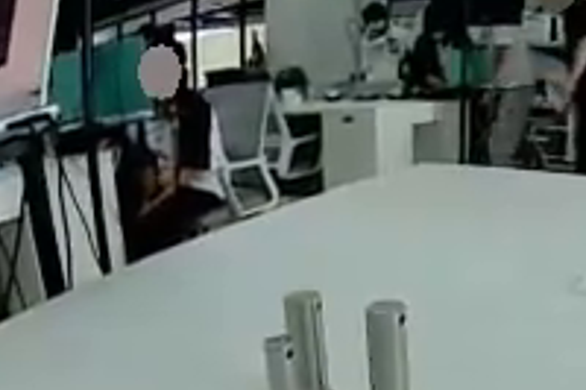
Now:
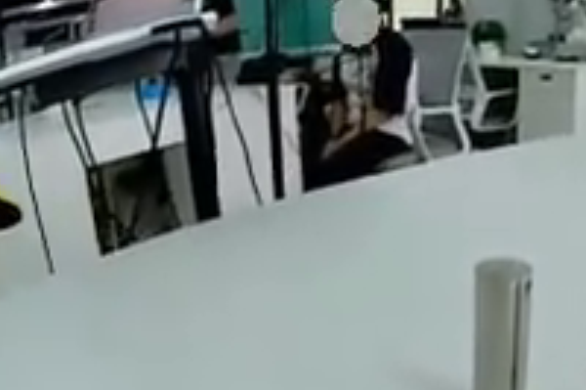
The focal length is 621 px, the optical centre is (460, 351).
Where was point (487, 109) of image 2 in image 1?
[293, 156]
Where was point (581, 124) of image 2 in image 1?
[383, 162]
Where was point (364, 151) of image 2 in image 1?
[179, 209]
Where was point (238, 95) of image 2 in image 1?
[67, 170]
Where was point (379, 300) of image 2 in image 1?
[217, 337]
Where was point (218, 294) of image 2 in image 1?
[93, 348]
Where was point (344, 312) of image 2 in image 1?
[193, 349]
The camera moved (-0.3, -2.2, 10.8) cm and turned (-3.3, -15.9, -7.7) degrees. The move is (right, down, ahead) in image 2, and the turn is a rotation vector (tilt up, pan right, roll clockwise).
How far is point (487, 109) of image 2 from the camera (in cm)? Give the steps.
Match in image 1: (293, 156)
Lens distortion: too large to triangulate
Depth by eye ~ 360.5 cm
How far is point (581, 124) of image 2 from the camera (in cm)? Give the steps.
Match in image 1: (383, 162)
Lens distortion: too large to triangulate
Depth by eye ~ 329.8 cm
